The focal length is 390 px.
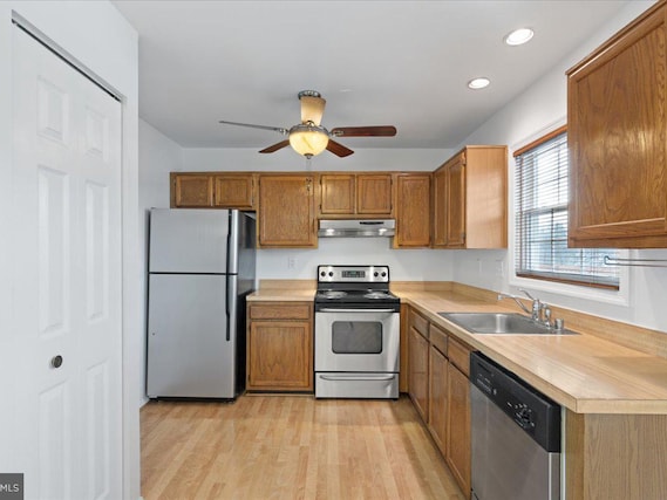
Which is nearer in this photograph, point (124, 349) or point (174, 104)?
point (124, 349)

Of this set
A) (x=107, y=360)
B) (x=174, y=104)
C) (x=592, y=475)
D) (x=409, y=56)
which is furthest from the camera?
(x=174, y=104)

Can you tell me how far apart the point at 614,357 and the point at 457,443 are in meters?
0.97

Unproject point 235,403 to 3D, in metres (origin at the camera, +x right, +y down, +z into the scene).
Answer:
(-0.89, 1.37, 3.43)

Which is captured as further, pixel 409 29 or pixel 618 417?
pixel 409 29

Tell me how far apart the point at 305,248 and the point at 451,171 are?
5.66 ft

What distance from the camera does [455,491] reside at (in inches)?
87.6

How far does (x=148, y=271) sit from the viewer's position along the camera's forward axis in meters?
3.39

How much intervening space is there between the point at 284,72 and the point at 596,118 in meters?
1.72

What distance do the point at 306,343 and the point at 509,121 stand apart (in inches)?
99.0

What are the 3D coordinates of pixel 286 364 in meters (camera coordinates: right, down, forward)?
(-0.44, 1.07, 3.60)

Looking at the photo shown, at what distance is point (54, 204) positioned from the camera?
54.6 inches

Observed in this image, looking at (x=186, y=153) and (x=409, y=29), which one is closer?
(x=409, y=29)

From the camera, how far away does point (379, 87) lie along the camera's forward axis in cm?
270

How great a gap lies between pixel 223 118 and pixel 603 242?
2890 mm

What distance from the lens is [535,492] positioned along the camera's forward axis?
1370mm

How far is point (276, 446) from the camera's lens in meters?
2.67

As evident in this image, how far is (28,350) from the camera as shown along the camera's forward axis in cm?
126

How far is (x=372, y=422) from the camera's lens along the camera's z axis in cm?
309

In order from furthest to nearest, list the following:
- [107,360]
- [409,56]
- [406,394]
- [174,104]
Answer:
[406,394], [174,104], [409,56], [107,360]

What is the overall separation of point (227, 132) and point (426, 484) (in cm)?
326

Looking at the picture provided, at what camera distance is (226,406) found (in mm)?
3364

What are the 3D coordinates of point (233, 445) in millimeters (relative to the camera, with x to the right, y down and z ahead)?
(-701, 1370, 2682)
